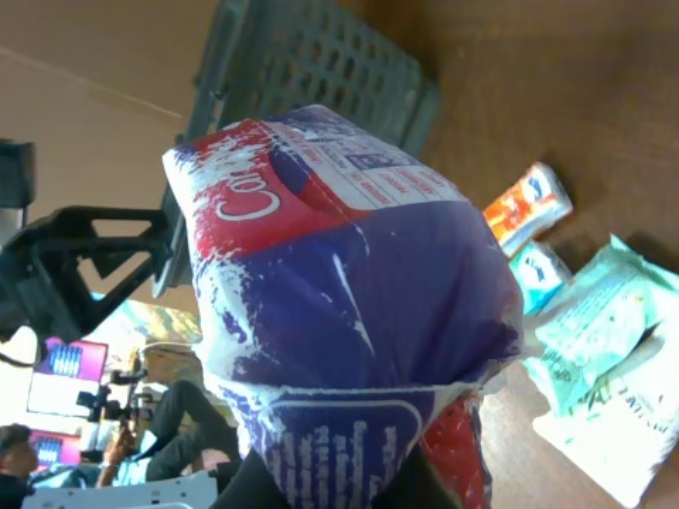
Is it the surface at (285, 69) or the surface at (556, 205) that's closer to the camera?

The surface at (556, 205).

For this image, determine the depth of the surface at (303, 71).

52 centimeters.

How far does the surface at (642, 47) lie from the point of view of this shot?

38 centimeters.

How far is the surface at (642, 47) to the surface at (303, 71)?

32 centimeters.

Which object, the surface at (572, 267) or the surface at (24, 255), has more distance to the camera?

The surface at (572, 267).

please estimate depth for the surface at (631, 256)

32 centimeters.

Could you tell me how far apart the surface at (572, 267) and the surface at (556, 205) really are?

5 centimeters.

